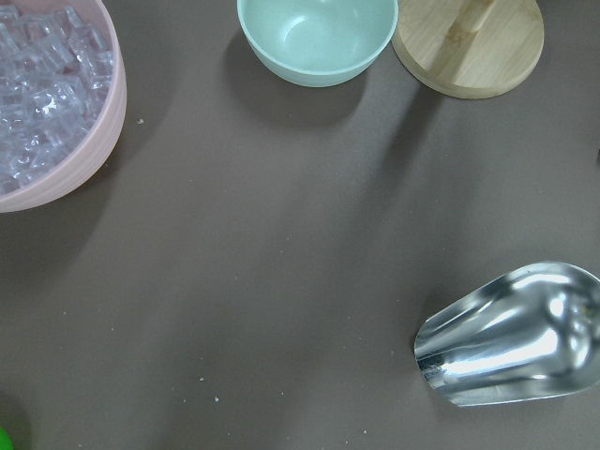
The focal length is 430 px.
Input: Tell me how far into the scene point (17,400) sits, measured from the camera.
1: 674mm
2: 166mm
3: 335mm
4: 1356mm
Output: 3
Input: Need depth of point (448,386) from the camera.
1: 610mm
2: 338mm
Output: 2
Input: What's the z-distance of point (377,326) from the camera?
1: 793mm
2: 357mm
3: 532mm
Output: 2
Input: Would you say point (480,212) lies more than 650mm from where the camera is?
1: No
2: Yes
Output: 1
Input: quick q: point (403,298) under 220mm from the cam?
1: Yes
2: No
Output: 2
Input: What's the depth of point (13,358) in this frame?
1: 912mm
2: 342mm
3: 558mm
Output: 2
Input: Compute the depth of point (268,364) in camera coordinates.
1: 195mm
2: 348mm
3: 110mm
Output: 2
